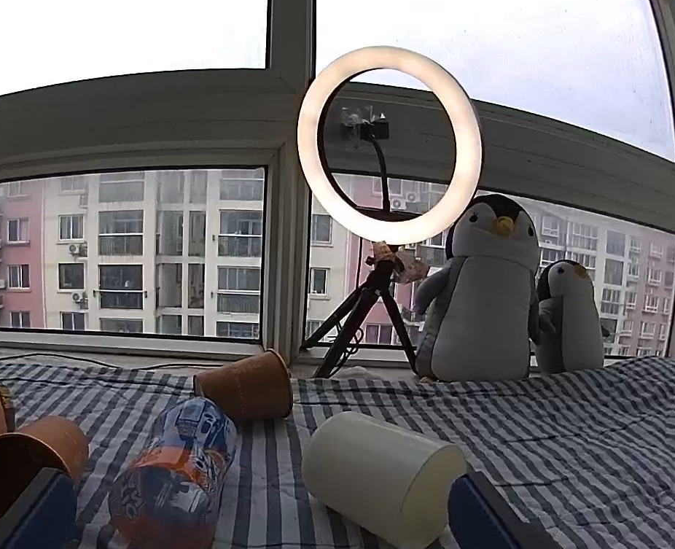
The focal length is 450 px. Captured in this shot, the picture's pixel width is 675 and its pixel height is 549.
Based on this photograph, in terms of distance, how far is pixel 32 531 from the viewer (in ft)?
0.218

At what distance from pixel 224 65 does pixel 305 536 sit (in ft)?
2.229

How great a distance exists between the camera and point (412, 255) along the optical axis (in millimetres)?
618

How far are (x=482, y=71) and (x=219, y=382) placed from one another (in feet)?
2.320

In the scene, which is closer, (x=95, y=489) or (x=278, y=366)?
(x=95, y=489)

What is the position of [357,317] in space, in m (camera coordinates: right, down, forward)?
(0.027, 0.057, 0.606)

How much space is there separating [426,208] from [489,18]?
1.595ft

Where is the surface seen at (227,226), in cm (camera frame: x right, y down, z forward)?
(-17.9, -8.2, 73.0)

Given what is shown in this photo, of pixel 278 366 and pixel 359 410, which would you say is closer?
pixel 278 366

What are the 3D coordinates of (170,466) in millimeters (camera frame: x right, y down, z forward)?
(-91, 106, 221)

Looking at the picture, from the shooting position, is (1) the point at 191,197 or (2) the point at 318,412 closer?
(2) the point at 318,412

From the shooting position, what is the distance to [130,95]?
2.044 feet

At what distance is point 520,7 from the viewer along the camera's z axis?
749mm

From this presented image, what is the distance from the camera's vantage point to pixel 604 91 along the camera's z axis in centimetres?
78.9

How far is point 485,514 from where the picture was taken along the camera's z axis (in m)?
0.087

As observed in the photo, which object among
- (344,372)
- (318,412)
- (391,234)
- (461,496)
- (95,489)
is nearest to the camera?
(461,496)

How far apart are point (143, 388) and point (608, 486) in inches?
20.48

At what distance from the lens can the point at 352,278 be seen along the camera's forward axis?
0.739m

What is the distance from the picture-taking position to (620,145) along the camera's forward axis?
2.471 feet

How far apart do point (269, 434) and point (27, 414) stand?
0.869 ft

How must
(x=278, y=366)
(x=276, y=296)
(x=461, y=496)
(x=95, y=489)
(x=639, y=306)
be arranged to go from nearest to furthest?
(x=461, y=496) → (x=95, y=489) → (x=278, y=366) → (x=276, y=296) → (x=639, y=306)

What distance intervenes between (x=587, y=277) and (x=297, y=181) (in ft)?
1.701

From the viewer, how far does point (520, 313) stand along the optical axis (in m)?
0.646
